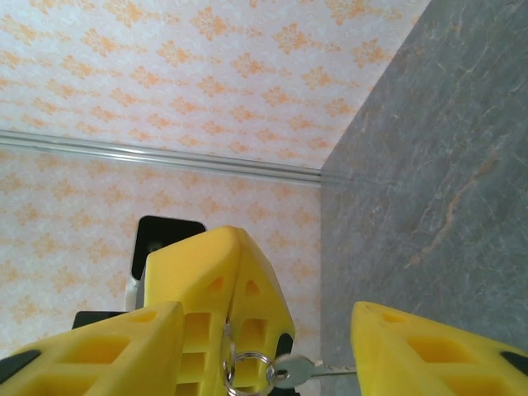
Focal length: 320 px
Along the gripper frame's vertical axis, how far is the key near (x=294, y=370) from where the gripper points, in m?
0.03 metres down
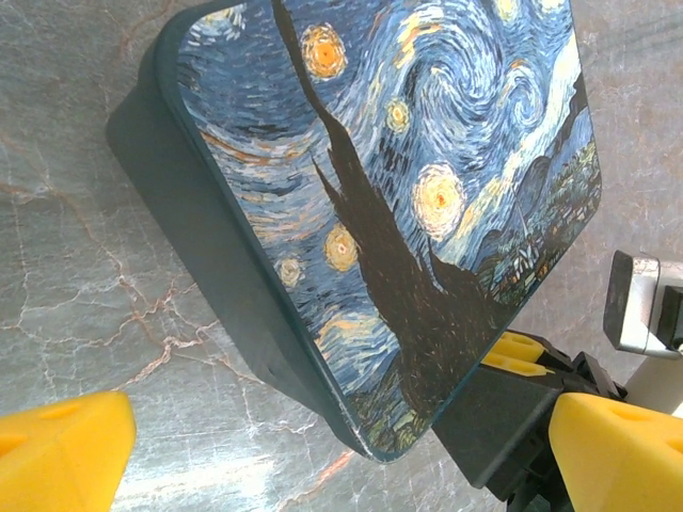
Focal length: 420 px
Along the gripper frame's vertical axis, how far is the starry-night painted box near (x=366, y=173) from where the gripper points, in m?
0.04 metres up
